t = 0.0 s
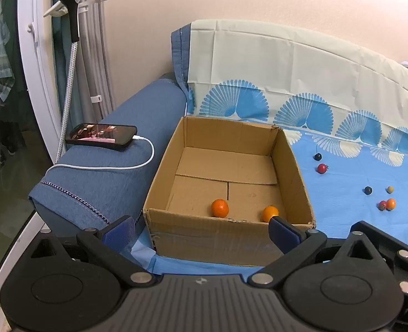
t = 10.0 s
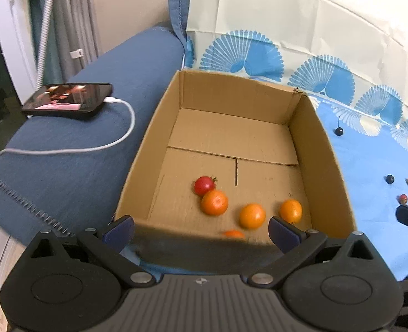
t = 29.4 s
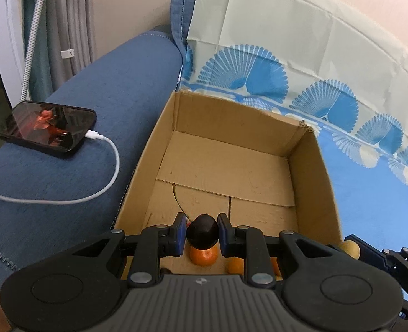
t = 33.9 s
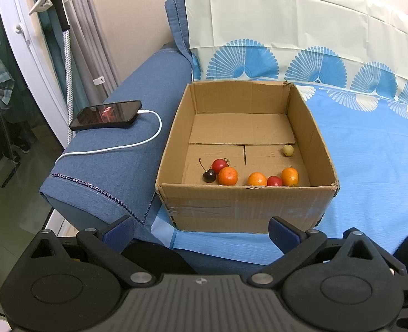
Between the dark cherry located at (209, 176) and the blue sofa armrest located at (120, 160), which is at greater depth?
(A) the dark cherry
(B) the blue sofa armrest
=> A
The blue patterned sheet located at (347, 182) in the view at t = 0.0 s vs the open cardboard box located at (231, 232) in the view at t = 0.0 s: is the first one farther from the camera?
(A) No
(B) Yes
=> B
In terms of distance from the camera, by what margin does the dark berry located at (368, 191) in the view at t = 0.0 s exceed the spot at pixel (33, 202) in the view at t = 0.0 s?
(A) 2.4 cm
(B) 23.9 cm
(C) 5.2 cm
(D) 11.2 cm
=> B
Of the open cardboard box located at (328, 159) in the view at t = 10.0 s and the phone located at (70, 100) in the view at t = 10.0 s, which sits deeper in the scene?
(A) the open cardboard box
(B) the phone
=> A
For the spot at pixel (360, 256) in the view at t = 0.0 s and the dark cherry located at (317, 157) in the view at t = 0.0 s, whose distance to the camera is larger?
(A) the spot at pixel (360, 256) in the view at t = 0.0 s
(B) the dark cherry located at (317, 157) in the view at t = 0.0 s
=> B
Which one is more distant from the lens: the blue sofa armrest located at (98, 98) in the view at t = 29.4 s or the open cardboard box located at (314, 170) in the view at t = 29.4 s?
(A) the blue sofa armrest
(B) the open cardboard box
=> B
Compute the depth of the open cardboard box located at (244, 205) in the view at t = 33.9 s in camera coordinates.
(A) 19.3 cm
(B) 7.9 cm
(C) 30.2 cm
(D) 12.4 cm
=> C
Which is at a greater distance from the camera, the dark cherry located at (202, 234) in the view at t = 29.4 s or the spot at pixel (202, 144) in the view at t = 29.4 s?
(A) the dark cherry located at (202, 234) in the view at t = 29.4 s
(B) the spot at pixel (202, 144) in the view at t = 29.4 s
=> B
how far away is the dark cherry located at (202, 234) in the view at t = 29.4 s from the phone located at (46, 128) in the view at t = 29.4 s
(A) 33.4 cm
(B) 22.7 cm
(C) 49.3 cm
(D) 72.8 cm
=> B
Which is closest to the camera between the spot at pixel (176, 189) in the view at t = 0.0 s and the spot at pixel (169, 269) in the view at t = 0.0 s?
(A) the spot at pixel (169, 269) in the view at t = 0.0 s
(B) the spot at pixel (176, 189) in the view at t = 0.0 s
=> A
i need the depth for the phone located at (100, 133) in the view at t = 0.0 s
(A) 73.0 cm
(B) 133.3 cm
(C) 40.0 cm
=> C
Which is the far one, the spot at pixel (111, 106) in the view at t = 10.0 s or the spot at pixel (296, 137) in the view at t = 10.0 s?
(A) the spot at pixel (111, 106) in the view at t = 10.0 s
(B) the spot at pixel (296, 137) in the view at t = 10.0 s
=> B
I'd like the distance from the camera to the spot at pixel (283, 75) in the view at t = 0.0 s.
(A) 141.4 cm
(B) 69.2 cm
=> B
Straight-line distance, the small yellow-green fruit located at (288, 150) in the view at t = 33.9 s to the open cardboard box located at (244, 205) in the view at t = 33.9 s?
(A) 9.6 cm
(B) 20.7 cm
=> B
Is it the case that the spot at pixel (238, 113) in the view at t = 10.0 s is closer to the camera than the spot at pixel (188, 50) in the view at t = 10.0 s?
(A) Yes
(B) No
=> A
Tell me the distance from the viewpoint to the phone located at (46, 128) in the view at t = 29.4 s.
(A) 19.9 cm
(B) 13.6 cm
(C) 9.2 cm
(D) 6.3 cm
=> A
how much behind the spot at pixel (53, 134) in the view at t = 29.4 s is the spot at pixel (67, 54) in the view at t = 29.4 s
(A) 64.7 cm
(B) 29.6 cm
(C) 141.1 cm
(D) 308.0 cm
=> B
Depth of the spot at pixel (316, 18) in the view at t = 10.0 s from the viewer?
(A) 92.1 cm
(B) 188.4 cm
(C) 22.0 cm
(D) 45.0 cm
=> D
